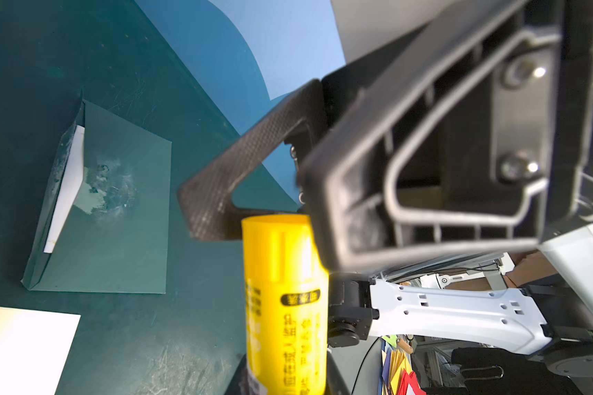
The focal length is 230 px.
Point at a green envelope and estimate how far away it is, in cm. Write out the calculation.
Pixel: (108, 255)
Endpoints: (93, 291), (102, 108)
Size in pixels = √((102 − 93)² + (291 − 108)²) = 183 px
Physical size ≈ 20.7 cm
Distance = focal length × physical size ÷ size in pixels = 230 × 20.7 ÷ 183 = 26.0 cm
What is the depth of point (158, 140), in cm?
32.9
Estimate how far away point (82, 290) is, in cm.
21.2
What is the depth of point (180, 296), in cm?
27.6
